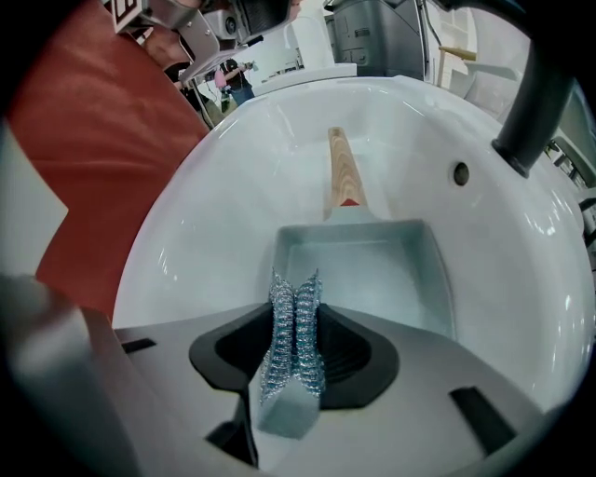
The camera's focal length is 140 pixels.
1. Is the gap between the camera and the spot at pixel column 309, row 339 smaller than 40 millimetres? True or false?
False.
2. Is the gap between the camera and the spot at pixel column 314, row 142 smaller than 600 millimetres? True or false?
True.
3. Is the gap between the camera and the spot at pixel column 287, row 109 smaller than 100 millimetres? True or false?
False.
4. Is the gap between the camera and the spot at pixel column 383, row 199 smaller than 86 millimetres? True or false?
False.
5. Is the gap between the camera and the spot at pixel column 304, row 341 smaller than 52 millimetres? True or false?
False.
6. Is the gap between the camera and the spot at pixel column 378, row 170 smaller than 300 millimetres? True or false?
True.
